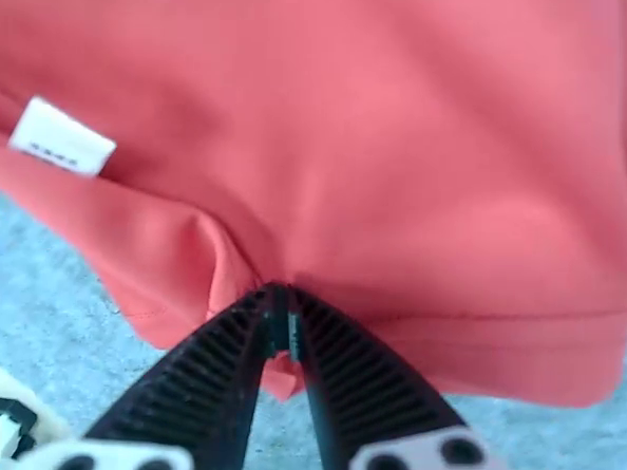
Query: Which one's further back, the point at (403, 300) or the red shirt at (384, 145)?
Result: The point at (403, 300)
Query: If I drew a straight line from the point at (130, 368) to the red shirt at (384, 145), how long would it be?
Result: 14.4cm
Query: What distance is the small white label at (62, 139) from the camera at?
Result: 12.5cm
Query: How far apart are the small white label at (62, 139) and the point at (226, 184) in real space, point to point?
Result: 4.3cm
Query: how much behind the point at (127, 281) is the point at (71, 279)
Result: 3.0cm
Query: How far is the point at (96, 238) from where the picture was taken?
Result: 13.5cm
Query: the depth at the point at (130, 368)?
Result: 19.7cm
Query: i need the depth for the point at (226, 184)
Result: 13.3cm
